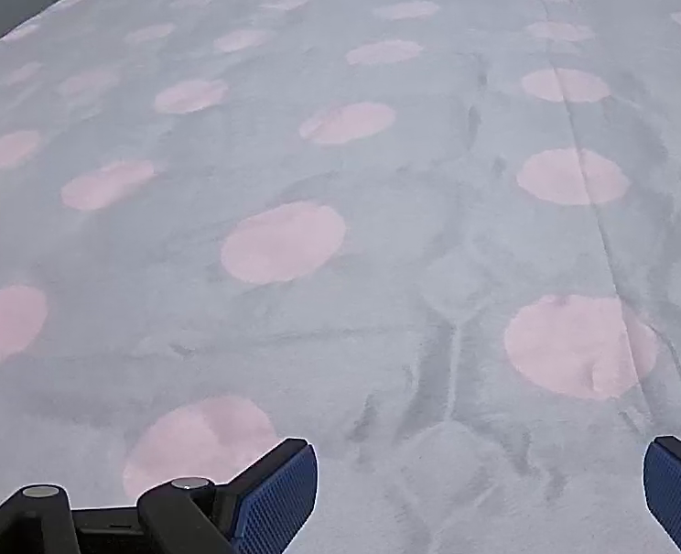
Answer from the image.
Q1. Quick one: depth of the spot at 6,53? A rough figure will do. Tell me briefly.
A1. 89 centimeters from the camera.

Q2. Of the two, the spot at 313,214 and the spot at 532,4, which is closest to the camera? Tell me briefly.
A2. That's the spot at 313,214.

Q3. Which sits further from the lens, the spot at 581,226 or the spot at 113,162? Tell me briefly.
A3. It would be the spot at 113,162.

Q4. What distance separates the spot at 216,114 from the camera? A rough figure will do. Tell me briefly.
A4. I'd say 56 centimeters.

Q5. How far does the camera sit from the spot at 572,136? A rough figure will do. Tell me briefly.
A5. Estimated at 45 centimeters.

